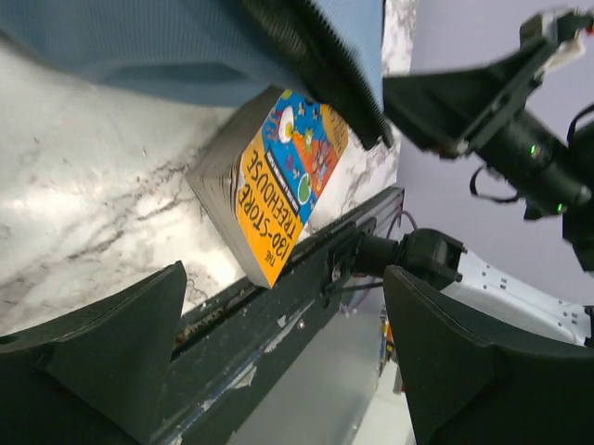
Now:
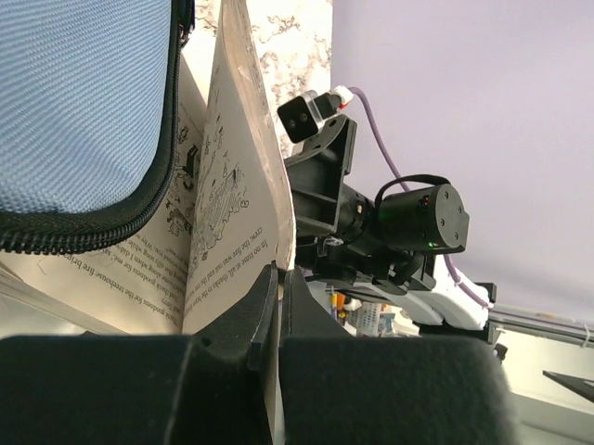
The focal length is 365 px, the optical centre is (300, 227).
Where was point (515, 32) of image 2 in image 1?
[580, 86]
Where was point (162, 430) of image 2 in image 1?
on the gripper
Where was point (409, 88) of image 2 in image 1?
hidden
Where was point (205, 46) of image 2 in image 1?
hidden
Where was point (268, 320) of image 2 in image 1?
on the gripper
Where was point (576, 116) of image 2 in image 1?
out of view
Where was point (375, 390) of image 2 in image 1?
on the gripper
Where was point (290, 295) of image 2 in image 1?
on the gripper
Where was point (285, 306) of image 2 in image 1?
on the gripper
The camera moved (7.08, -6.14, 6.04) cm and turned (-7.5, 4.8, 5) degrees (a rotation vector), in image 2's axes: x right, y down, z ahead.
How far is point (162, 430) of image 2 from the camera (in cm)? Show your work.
Same point in image 1: it moves with the camera, so can't triangulate
Depth ≈ 3.0 cm
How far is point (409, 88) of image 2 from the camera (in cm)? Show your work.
Same point in image 1: hidden, so can't triangulate
Depth ≈ 64.3 cm
